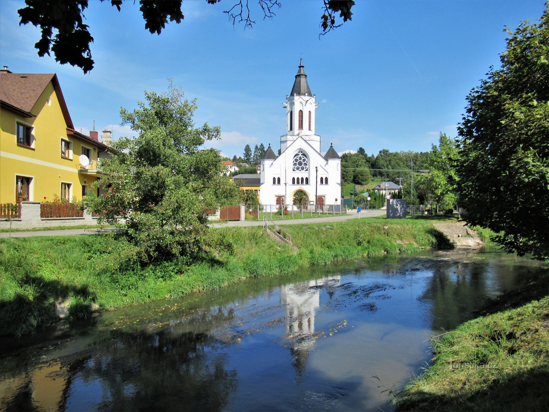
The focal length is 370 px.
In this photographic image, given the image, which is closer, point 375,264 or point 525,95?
point 525,95

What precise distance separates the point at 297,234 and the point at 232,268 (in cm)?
828

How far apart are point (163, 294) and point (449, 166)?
3291 centimetres

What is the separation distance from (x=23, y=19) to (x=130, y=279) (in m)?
11.7

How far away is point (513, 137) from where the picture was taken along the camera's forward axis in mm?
10805

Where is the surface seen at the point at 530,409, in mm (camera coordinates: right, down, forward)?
(3185, 2521, 4539)

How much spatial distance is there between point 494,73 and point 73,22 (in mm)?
13866

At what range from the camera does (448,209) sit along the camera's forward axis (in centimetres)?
4172

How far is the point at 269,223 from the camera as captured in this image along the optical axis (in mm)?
27797

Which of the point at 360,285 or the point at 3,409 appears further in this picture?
the point at 360,285

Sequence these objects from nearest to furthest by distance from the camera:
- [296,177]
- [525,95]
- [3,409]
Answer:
[3,409], [525,95], [296,177]

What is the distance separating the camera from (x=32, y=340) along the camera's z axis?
401 inches

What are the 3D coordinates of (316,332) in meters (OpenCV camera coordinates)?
(1.29, 3.87, 11.16)

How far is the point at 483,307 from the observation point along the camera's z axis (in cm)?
1225

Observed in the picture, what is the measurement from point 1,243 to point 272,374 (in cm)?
1136

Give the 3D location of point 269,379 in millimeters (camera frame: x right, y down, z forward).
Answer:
(-104, 3885, 8164)

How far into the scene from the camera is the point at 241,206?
105 ft

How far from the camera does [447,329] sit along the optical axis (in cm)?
1084

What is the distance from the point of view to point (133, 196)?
1403 centimetres

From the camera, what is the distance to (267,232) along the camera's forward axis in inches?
952

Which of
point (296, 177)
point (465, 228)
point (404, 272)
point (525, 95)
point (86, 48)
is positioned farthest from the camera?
point (296, 177)

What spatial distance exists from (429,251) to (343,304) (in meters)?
17.5

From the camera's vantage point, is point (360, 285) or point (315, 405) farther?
point (360, 285)
